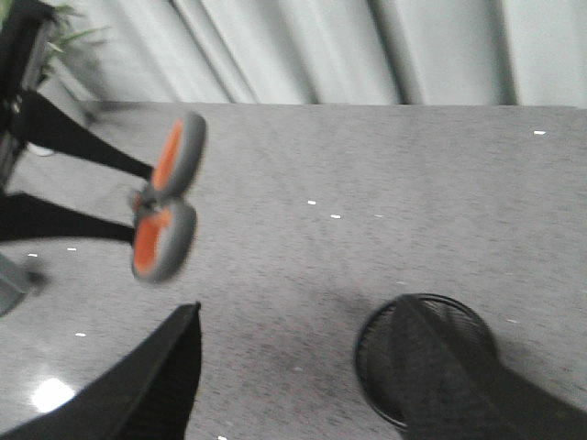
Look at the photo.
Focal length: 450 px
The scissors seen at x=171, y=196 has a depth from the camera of 8.6 in.
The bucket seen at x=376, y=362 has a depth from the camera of 12.2 in.
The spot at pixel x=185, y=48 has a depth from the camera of 31.7 in.
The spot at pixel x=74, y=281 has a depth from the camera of 25.6 in.
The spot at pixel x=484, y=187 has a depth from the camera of 18.6 in.
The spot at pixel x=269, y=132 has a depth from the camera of 28.5 in.
